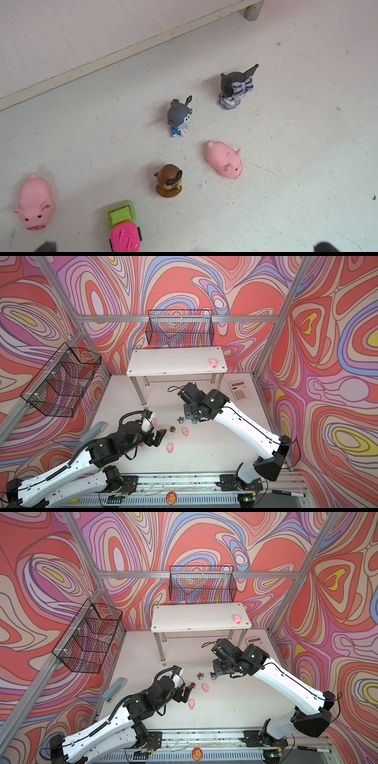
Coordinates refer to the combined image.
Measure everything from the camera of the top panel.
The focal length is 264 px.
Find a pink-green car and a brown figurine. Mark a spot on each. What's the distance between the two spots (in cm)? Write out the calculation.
Pink-green car: pixel (124, 235), depth ≈ 24.6 cm
Brown figurine: pixel (169, 180), depth ≈ 26.5 cm
Gap across the image ≈ 5.9 cm
Depth gap = 26.5 - 24.6 = 1.9 cm
Total distance = √(gap across the image² + depth gap²) = √(5.9² + 1.9²) = 6.2 cm
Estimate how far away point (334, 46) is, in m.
0.463
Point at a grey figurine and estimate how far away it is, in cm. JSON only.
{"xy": [179, 117], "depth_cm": 30.8}
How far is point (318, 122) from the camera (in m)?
0.379
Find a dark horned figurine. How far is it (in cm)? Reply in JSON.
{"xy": [235, 85], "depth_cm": 31.9}
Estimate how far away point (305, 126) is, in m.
0.373
